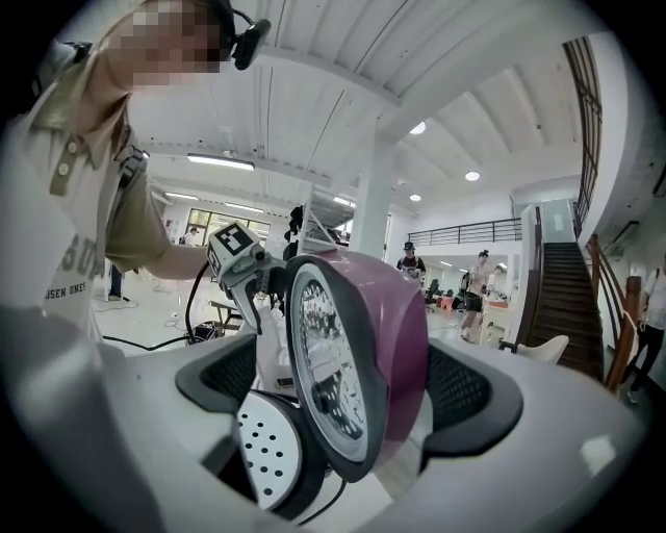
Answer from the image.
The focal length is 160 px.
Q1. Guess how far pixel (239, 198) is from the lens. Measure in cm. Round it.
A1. 381 centimetres

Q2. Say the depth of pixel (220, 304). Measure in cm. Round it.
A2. 136 centimetres

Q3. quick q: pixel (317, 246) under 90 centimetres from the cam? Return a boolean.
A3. false

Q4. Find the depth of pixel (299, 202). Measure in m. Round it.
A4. 4.17 metres

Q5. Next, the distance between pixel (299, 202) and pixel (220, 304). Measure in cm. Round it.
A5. 352 centimetres

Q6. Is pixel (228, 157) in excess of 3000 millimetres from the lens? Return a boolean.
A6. false

